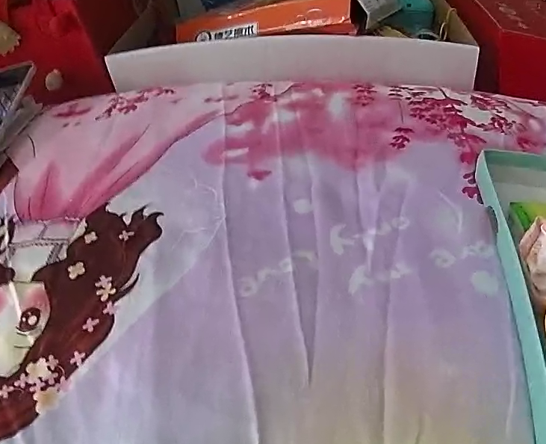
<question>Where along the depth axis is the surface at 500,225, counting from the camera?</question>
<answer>about 27.5 cm</answer>
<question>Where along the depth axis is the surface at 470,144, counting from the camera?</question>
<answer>about 36.9 cm</answer>
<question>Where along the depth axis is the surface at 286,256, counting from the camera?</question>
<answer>about 29.3 cm</answer>
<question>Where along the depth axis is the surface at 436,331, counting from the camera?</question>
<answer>about 24.5 cm</answer>
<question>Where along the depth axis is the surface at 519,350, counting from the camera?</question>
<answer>about 23.1 cm</answer>
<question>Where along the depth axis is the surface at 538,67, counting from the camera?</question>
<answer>about 47.5 cm</answer>
